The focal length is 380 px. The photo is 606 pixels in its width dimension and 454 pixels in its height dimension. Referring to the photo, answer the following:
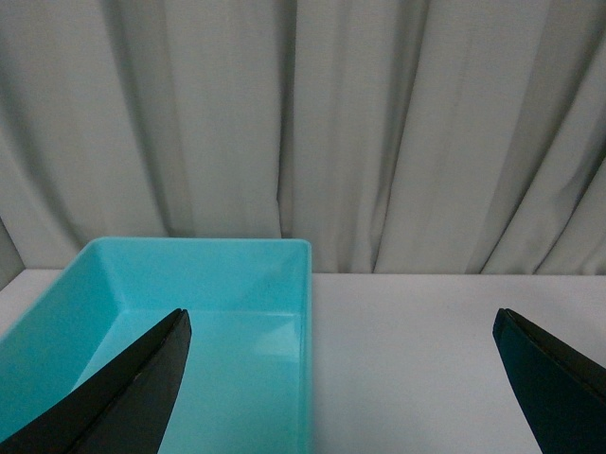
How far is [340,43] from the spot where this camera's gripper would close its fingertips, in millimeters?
327

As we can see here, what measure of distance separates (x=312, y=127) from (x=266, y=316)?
0.745 ft

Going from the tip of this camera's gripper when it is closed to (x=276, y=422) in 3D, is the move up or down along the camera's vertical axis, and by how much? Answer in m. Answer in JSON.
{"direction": "down", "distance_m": 0.152}

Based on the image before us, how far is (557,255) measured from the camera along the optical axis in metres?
0.51

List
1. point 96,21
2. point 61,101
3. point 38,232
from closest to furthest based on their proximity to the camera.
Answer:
point 96,21
point 61,101
point 38,232

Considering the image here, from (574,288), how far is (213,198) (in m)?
0.50

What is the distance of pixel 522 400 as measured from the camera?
9.0 centimetres

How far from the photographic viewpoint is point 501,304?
1.589 feet

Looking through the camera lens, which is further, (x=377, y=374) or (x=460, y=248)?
(x=460, y=248)

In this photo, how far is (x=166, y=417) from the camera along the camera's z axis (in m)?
0.09

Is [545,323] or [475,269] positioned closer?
[545,323]

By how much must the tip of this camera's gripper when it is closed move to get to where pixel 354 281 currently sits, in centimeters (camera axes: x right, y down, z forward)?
(6.2, 4.6, 41.7)

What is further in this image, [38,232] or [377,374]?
[38,232]

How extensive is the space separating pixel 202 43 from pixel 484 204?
36.3 centimetres

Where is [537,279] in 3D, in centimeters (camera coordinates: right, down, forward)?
(33.2, 6.7, 53.0)

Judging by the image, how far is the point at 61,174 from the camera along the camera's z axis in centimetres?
45.8

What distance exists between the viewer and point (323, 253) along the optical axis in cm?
51.4

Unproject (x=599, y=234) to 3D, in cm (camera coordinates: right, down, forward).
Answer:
(38.6, 0.2, 48.6)

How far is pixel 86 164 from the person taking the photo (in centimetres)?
44.2

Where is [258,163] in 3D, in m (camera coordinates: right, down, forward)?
(-0.050, -0.077, 0.421)

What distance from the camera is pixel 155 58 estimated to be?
386mm

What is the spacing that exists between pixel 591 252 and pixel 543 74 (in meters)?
0.27

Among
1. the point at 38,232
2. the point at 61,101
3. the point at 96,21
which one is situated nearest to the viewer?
the point at 96,21

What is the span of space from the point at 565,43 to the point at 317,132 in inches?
10.20

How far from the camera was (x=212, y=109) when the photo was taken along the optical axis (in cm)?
38.9

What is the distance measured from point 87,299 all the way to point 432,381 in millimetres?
373

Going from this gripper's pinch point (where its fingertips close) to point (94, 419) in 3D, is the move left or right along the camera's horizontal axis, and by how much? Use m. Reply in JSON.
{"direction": "left", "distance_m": 0.044}
